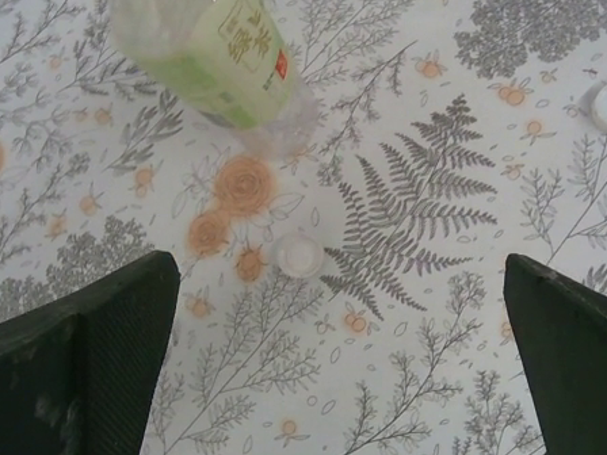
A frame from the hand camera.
Prompt: Poking the yellowish bottle near x=190, y=18 so it drifts away from the white cap near x=298, y=255: right or left side, as the camera sees it?
a) right
b) left
Response: a

Prompt: Suppose the yellowish bottle near x=190, y=18 is rotated so it points at the white cap near x=298, y=255. Does it then point right or left in the camera's view?
a) left
b) right
Response: b

